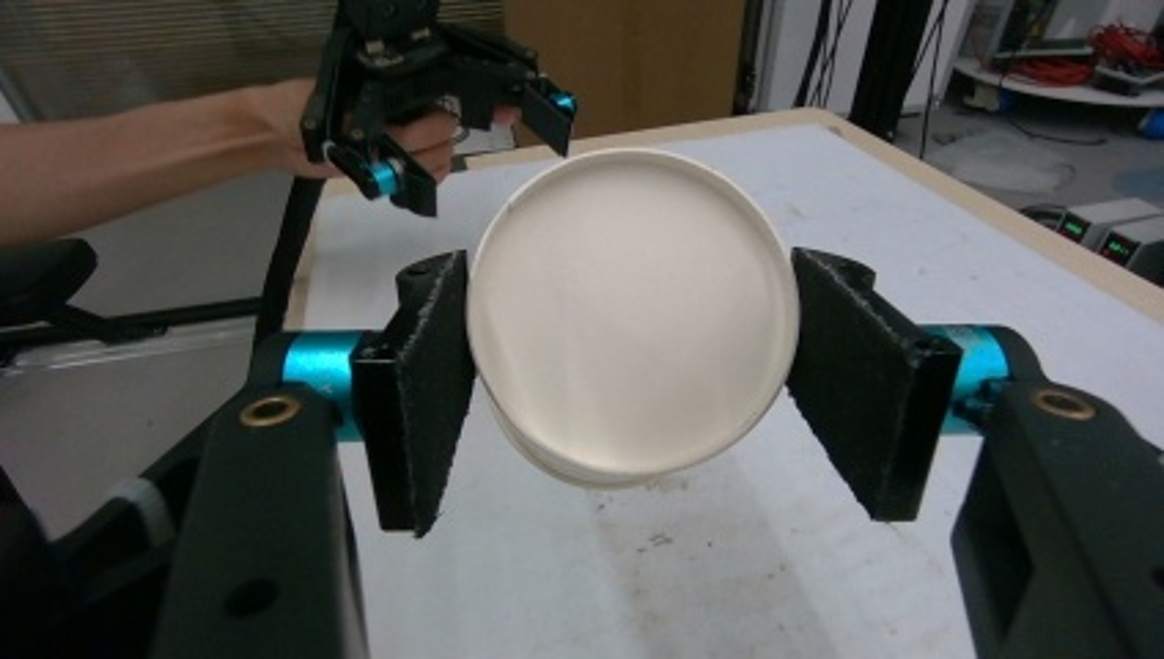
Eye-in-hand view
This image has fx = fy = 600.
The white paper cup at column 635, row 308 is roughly 2 inches across.
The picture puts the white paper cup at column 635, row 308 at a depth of 4 inches.
